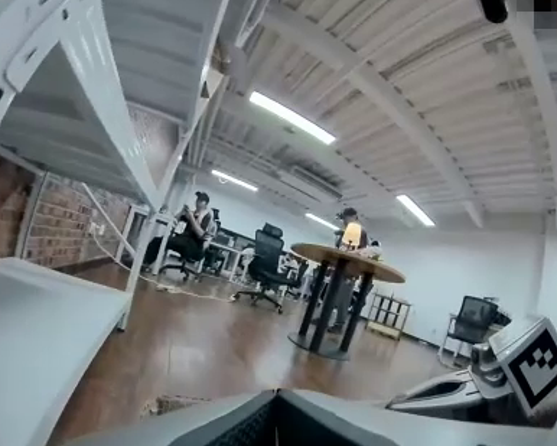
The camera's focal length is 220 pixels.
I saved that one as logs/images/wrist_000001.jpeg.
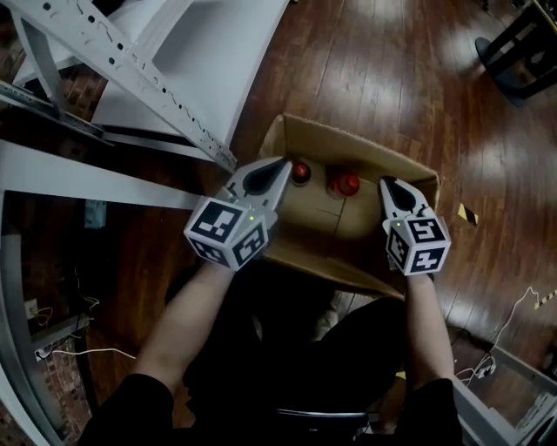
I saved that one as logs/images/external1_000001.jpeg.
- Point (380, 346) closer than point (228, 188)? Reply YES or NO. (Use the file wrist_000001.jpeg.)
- YES
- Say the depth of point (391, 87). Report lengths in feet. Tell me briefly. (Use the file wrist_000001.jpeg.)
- It's 7.7 feet away.
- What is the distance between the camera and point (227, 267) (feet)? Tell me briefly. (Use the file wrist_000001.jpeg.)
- Approximately 17.3 feet.
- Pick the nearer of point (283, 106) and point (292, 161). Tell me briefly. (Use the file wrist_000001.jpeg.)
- Point (283, 106) is closer.
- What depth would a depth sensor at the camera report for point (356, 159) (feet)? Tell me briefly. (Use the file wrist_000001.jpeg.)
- Somewhere near 13.1 feet.
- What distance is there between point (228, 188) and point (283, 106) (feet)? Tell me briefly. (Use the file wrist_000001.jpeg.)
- I get 10.0 feet.
